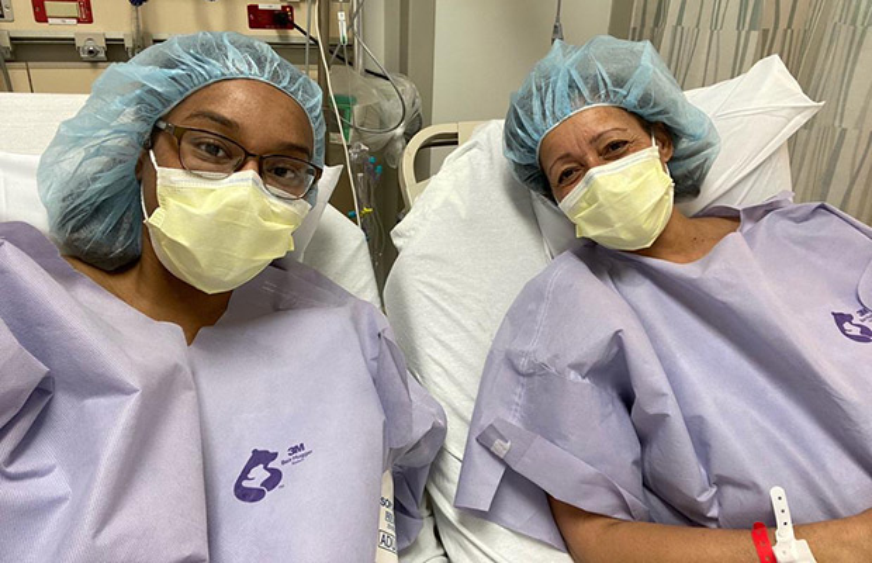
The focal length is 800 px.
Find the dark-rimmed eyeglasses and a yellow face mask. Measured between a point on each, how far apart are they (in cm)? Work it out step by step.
Dark-rimmed eyeglasses: at (234, 158), depth ≈ 71.4 cm
Yellow face mask: at (220, 227), depth ≈ 69.0 cm
Difference across the image ≈ 6.3 cm
Depth difference = 71.4 - 69.0 = 2.4 cm
Distance = √(difference across the image² + depth difference²) = √(6.3² + 2.4²) = 6.7 cm
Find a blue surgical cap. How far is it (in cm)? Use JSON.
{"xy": [125, 128], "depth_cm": 72.4}
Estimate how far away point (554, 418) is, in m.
0.749
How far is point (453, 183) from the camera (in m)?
0.981
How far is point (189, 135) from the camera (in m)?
0.708
